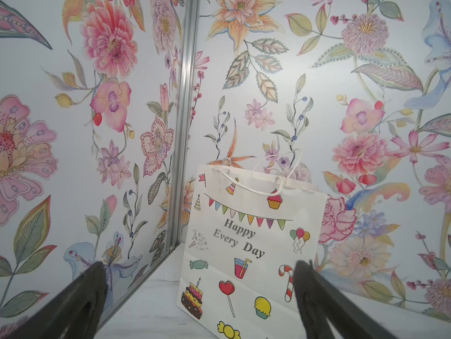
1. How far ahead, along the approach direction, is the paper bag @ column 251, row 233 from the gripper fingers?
0.157 meters along the approach axis.
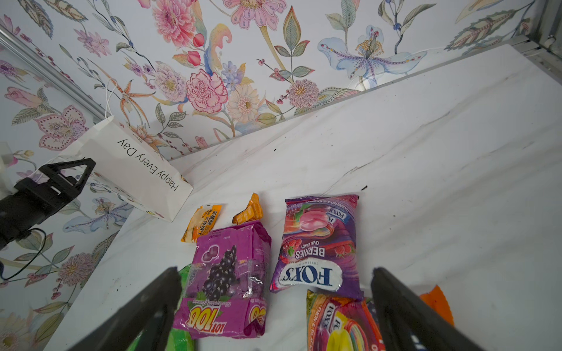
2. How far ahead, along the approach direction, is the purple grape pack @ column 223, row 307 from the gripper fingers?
0.108 meters along the approach axis.
